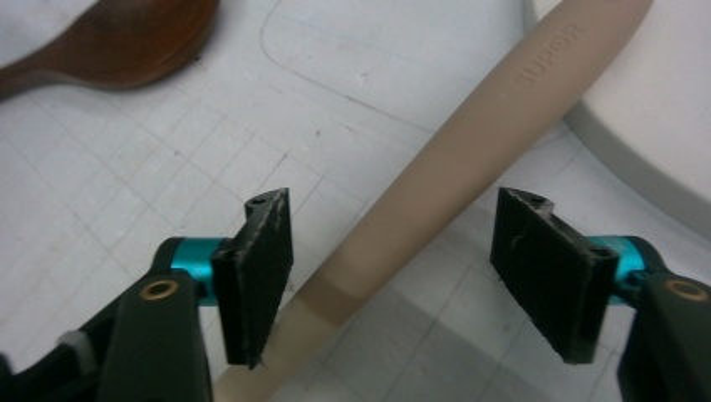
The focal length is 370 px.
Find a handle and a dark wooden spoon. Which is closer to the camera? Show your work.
Handle: at (547, 71), depth: about 9.2 cm
Dark wooden spoon: at (131, 39), depth: about 18.7 cm
Comparison: 9.2 < 18.7
Closer to the camera: handle
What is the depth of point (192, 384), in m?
0.045
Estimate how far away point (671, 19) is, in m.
0.106
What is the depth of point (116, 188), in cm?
15.7
